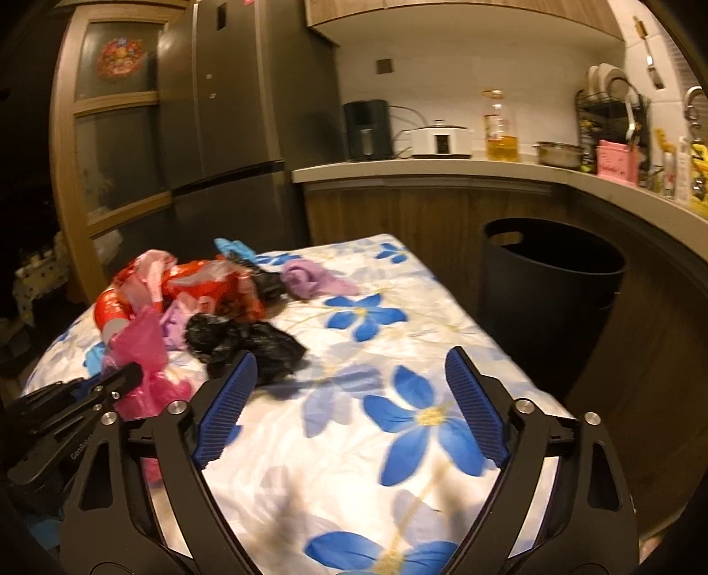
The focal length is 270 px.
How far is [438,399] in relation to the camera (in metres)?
0.189

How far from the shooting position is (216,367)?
187 millimetres

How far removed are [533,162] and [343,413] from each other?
1.355 metres

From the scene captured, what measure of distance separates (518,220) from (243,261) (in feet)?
1.408

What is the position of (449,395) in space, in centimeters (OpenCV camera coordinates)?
(7.9, 9.0, 19.1)

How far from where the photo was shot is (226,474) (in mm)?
142

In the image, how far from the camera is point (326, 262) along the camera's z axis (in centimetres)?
49.5

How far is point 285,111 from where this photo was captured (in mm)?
853

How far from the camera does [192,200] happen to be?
3.458 feet

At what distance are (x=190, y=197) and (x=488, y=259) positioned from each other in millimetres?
1233

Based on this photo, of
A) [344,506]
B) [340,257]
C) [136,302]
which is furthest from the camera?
[340,257]

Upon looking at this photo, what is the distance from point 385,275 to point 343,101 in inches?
50.88

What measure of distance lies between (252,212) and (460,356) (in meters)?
1.000

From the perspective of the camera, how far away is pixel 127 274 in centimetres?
24.8

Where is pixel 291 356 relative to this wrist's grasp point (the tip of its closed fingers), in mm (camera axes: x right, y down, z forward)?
(-51, 26, 89)

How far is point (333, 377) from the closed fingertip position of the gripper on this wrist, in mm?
105

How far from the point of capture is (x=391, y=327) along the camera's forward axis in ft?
0.933

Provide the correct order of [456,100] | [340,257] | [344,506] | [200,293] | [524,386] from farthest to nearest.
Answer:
[456,100], [340,257], [200,293], [524,386], [344,506]

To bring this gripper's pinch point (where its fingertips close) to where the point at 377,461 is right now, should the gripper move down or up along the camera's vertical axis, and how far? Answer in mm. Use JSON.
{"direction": "down", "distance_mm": 85}

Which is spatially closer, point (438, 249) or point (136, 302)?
point (136, 302)

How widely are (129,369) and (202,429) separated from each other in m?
0.135

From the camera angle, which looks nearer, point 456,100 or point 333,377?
point 333,377

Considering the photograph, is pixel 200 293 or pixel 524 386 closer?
pixel 524 386

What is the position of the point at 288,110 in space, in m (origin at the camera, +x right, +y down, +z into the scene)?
(-0.238, -0.660, 0.867)

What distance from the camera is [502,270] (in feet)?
0.879

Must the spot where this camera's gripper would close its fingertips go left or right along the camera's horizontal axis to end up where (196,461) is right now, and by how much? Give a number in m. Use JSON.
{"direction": "left", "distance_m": 0.042}

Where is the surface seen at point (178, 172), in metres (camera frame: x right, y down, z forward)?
(-0.823, -0.523, 1.017)
